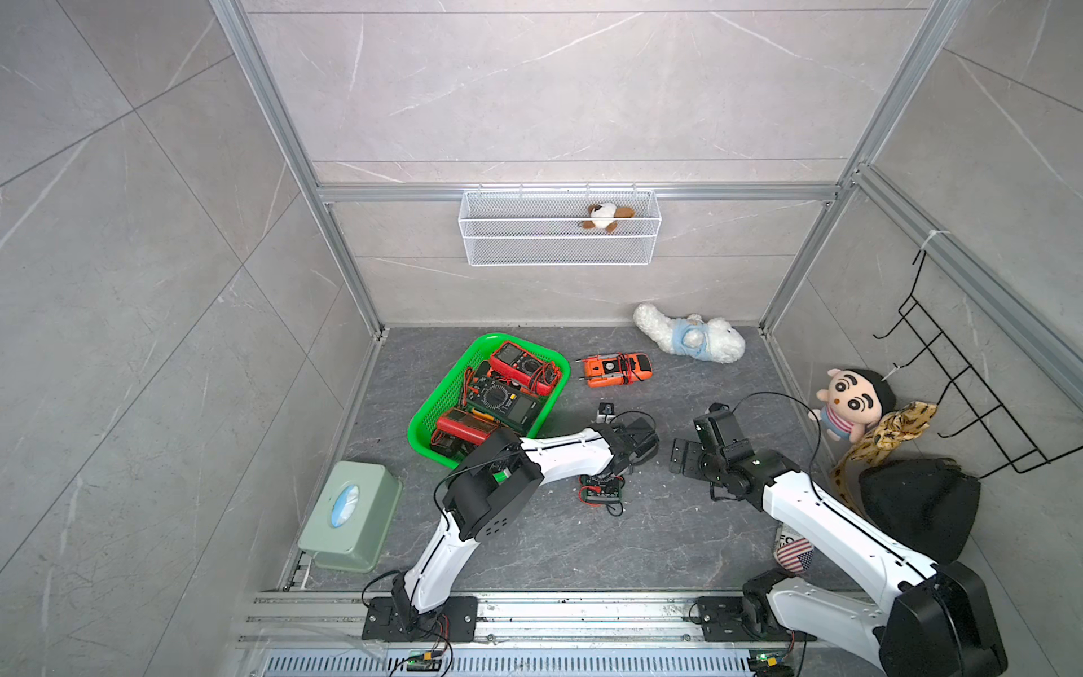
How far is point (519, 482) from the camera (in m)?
0.518
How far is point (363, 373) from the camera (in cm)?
118.2
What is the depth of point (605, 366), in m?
1.086
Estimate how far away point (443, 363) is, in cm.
114.6
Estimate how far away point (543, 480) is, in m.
0.526
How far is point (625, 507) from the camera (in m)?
0.883
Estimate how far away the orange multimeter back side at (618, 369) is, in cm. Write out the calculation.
Opposite edges: (584, 373), (653, 365)
Real size: about 18.4 cm
Size in pixels = sqrt((653 - 584)^2 + (373 - 365)^2) = 69 px
Focal length: about 410 px
Distance from the camera = focal length * real size / size in pixels = 410 * 18.4 / 69 = 109.3 cm
